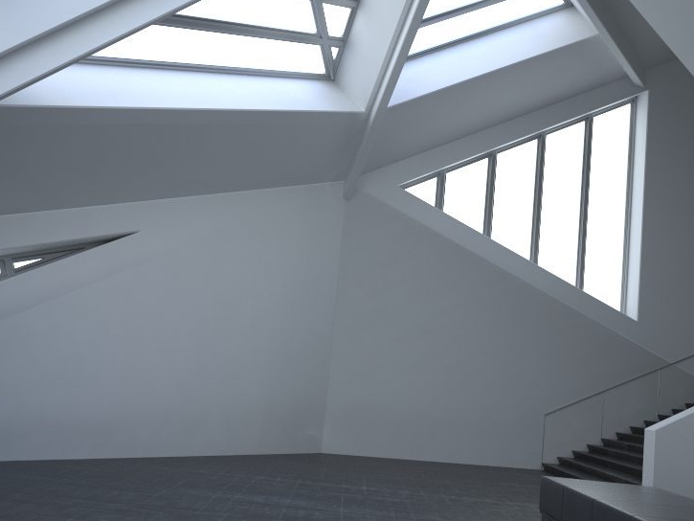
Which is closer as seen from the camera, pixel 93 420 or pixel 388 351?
pixel 93 420

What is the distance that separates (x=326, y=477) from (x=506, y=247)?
8.55 meters

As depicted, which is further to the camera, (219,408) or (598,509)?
(219,408)

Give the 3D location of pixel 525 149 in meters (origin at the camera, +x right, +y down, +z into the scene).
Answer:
(4.40, -2.73, 21.11)

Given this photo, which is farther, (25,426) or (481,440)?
(481,440)

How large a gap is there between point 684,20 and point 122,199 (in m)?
9.09

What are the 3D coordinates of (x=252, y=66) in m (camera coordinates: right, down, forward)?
(-1.71, -3.50, 15.35)

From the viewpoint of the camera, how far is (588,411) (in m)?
20.1

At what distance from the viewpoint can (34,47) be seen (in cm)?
994

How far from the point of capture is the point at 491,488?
1424 centimetres

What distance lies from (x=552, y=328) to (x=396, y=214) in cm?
463

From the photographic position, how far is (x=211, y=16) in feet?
44.6

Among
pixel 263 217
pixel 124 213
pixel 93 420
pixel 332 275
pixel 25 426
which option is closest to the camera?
pixel 25 426

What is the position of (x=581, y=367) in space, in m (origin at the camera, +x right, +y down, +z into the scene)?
(5.55, 2.53, 20.16)

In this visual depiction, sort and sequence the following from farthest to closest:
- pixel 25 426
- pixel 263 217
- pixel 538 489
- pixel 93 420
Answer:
pixel 263 217 > pixel 538 489 > pixel 93 420 > pixel 25 426

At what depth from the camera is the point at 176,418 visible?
14.4 meters

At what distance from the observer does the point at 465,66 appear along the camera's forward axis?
18.4m

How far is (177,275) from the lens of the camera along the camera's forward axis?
14.4 metres

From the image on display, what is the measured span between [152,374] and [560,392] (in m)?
10.2

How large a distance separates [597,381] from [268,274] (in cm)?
873

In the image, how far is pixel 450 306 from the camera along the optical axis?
1942 centimetres

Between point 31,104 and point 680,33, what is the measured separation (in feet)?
31.8

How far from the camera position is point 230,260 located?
615 inches
